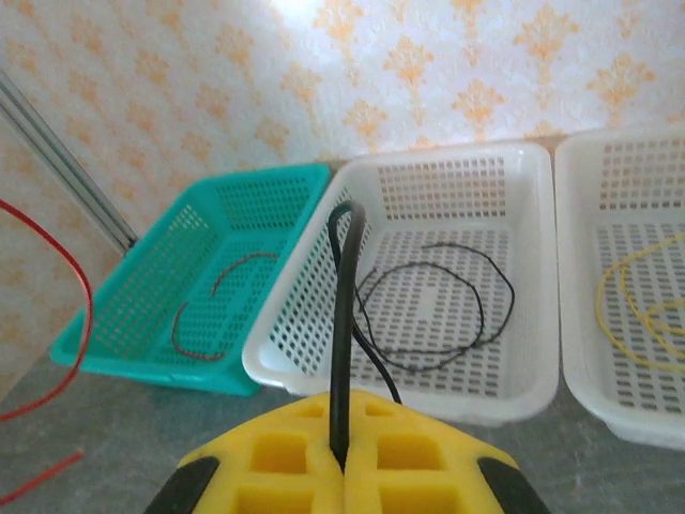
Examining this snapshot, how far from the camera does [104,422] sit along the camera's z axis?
51.2cm

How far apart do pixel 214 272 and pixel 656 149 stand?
0.604 m

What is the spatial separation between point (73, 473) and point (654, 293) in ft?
2.156

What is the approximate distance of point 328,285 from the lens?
1.635ft

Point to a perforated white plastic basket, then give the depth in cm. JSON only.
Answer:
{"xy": [305, 322], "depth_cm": 45.4}

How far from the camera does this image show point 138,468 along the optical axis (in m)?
0.451

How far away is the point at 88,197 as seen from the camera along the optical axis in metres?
0.786

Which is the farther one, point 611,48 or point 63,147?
point 63,147

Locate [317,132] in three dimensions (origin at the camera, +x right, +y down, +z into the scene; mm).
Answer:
(-41, -168, 581)

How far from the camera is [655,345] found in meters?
0.379

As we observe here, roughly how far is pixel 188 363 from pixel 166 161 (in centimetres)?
35.3

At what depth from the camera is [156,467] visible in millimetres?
446

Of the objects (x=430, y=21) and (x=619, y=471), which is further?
(x=430, y=21)

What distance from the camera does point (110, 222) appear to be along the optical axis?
82.8cm

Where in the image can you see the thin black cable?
(340, 322)

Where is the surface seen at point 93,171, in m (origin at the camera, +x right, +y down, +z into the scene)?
(-0.471, -0.152, 0.772)

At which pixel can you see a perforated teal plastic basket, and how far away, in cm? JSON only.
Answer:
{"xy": [262, 197], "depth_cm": 66.2}

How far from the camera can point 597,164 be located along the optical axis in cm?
47.7

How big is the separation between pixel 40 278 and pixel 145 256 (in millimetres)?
292

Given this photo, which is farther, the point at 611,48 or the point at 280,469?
the point at 611,48

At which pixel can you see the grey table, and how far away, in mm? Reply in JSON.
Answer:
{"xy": [130, 429], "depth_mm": 492}
